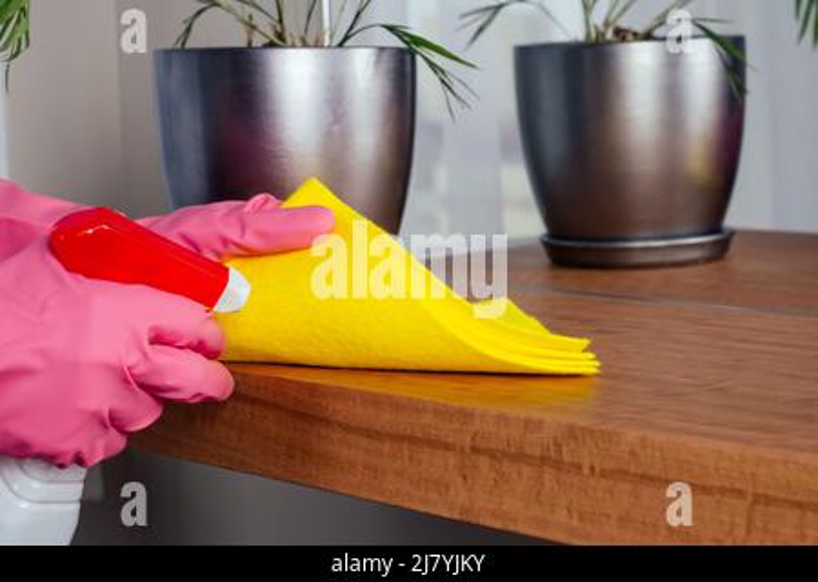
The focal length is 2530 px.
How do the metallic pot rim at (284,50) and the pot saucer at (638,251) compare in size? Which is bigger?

That's the metallic pot rim.

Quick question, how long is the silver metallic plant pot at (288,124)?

Somewhere around 0.16 m.

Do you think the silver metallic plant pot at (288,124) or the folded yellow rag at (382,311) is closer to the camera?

The folded yellow rag is nearer the lens.

